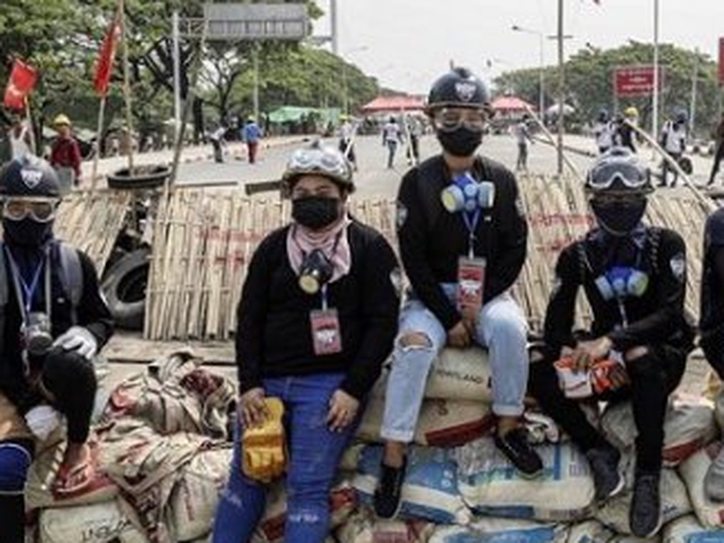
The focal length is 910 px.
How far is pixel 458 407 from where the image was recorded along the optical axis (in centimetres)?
365

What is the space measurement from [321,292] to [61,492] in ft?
4.31

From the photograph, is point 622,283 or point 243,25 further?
point 243,25

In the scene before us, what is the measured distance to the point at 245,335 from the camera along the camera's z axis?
365 centimetres

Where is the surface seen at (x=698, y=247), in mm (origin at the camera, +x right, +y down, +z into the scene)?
(2870, -200, 7559)

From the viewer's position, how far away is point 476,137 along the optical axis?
387 centimetres

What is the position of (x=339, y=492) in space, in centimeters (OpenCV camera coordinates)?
(-8, 89, 366)

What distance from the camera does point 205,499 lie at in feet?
12.3

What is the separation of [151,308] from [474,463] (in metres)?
4.67

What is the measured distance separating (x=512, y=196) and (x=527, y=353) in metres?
0.70

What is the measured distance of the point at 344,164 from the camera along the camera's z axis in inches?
146

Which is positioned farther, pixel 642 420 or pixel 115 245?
pixel 115 245

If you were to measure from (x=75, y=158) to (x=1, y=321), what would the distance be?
1178 centimetres

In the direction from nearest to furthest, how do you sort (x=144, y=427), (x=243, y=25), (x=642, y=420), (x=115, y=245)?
(x=642, y=420)
(x=144, y=427)
(x=115, y=245)
(x=243, y=25)

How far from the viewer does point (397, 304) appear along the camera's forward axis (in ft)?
12.2

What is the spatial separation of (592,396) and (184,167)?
82.8 ft

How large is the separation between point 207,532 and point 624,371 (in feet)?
5.94

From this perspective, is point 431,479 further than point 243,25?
No

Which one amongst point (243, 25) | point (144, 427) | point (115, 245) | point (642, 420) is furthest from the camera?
point (243, 25)

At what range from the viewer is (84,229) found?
8.11 meters

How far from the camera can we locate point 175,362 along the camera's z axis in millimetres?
4837

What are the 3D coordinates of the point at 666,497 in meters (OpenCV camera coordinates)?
(1.20, 0.88, 3.49)

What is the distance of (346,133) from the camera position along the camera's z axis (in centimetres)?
1603
